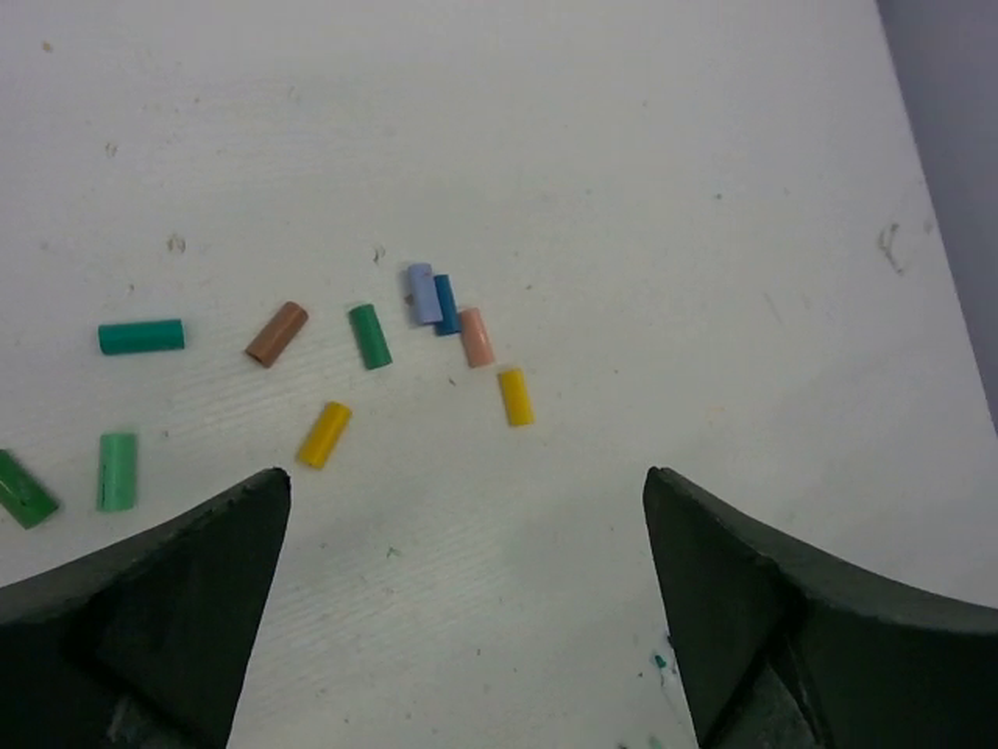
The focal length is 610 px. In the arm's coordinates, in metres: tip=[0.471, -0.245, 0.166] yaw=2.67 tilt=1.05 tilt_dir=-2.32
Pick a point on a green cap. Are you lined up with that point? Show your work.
Green cap: pixel (119, 445)
Going straight down, the gripper lands at: (344, 474)
Error right in the image ≈ -0.091 m
Error up in the image ≈ 0.011 m
Image right, in the arm's axes = (cos(yaw), sin(yaw)) = (cos(2.67), sin(2.67)) = (-0.891, 0.454)
Image up, in the arm's axes = (-sin(yaw), cos(yaw)) = (-0.454, -0.891)
Move = error right × image right + error up × image up = -0.091 × (-0.891, 0.454) + 0.011 × (-0.454, -0.891) = (0.076, -0.051) m
Target = tip + move = (0.471, -0.245) + (0.076, -0.051) = (0.547, -0.296) m
Length of the move = √(0.076² + (-0.051)²) = 0.092 m
Lined up (within 0.02 m)? 0.092 ≥ 0.02, so no
